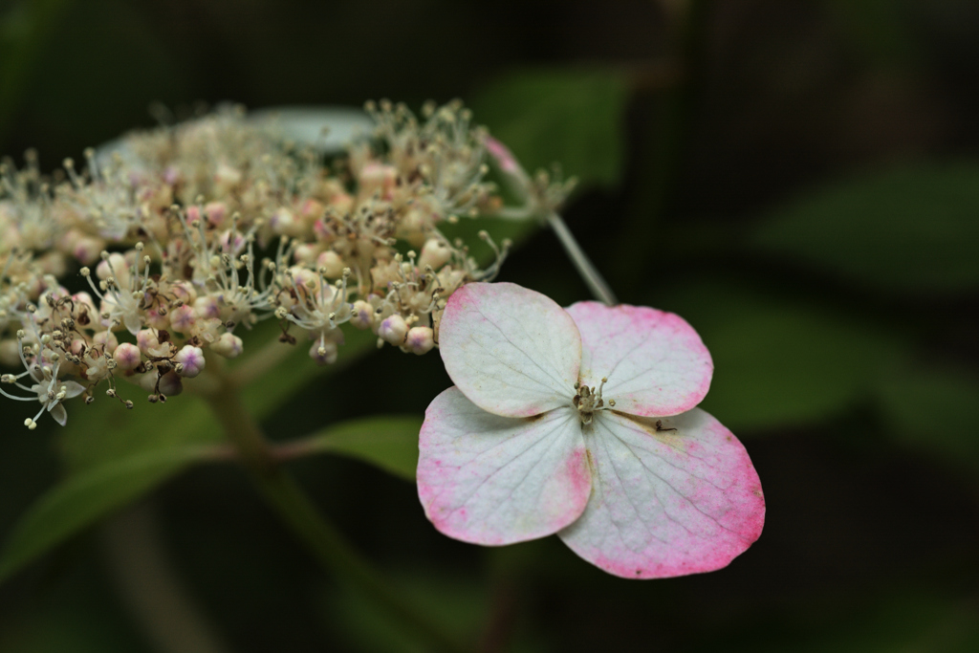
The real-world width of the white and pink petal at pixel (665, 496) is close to 16 millimeters.
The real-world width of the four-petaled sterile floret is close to 28 millimeters.
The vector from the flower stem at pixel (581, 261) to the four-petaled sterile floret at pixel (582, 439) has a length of 24 millimeters.
